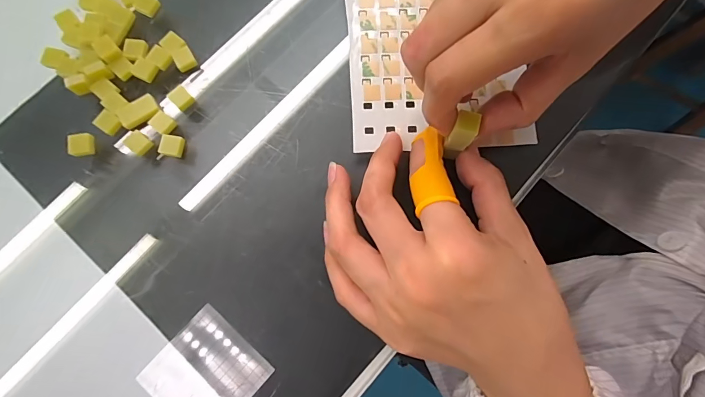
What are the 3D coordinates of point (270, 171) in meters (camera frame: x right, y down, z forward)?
(-0.215, -0.072, 0.959)

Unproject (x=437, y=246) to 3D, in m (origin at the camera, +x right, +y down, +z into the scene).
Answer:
(0.034, 0.019, 0.147)

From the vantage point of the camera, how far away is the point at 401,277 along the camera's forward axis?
0.508ft

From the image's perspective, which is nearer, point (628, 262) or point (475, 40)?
point (475, 40)

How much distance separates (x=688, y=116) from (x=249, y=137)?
3.593 ft

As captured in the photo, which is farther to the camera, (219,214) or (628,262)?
(219,214)

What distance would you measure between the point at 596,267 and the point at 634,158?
12.5cm

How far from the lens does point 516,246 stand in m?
0.165

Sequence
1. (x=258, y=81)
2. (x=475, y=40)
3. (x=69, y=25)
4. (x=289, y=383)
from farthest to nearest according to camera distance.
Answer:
(x=289, y=383) → (x=258, y=81) → (x=69, y=25) → (x=475, y=40)

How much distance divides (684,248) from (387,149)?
0.276 meters

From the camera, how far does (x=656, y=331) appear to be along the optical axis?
288 mm

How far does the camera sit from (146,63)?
203 millimetres

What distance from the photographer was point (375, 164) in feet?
0.575

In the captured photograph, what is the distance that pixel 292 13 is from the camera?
3.066ft

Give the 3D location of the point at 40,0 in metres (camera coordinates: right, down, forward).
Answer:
(-0.896, -0.569, 1.051)

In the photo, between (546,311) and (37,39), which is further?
(37,39)

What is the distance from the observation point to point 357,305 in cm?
17.0

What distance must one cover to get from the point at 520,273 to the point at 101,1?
0.264 metres

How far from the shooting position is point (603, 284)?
1.032 ft

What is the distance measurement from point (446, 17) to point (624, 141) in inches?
14.60

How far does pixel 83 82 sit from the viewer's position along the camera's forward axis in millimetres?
195

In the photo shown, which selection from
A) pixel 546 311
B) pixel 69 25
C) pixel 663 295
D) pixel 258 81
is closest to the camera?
pixel 546 311

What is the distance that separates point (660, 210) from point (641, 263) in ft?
0.180
